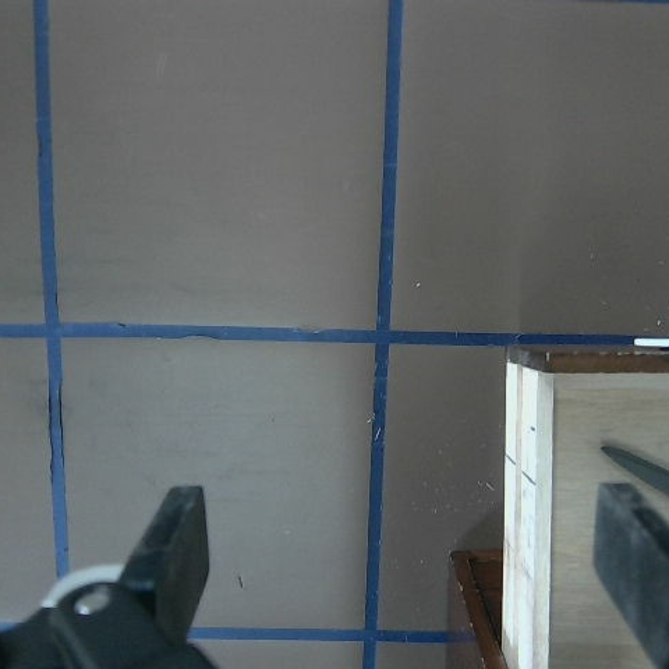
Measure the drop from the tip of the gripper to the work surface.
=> roughly 0.318 m
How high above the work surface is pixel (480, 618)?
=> roughly 0.091 m
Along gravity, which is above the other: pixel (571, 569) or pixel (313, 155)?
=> pixel (571, 569)
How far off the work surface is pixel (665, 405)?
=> roughly 0.110 m
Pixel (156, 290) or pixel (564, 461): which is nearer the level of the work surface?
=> pixel (156, 290)
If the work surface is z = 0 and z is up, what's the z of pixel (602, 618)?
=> roughly 0.126 m
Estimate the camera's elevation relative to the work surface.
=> roughly 0.469 m
